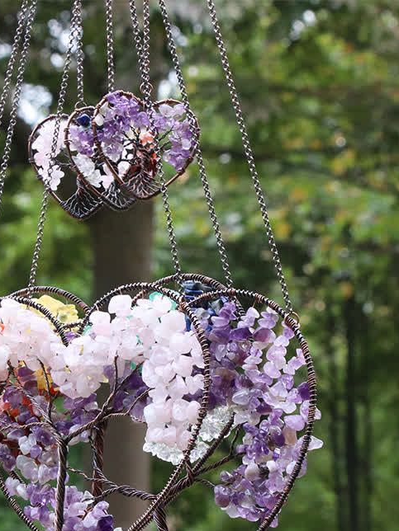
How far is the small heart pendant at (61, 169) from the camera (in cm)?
163.7
